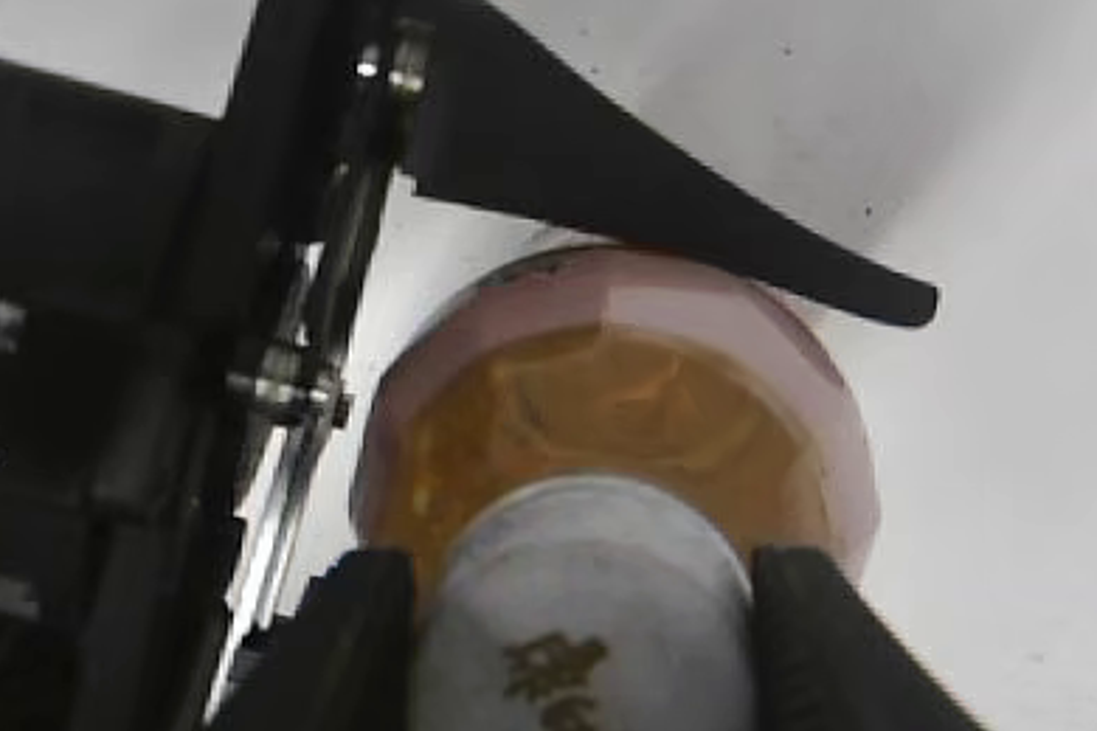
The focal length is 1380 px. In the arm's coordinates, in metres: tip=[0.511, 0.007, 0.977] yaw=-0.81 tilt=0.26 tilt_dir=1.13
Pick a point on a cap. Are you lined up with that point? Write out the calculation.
Cap: pixel (580, 678)
Spot straight below the gripper: (586, 659)
Error right in the image ≈ 0.001 m
Error up in the image ≈ 0.005 m
Image right, in the arm's axes = (cos(yaw), sin(yaw)) = (cos(-0.81), sin(-0.81)) = (0.689, -0.724)
Image up, in the arm's axes = (-sin(yaw), cos(yaw)) = (0.724, 0.689)
Move = error right · image right + error up · image up = 0.001 · (0.689, -0.724) + 0.005 · (0.724, 0.689) = (0.004, 0.003) m
New position = tip + move = (0.511, 0.007) + (0.004, 0.003) = (0.515, 0.010) m
Length of the move = √(0.004² + 0.003²) = 0.005 m
Lined up (within 0.02 m)? 0.005 < 0.02, so yes
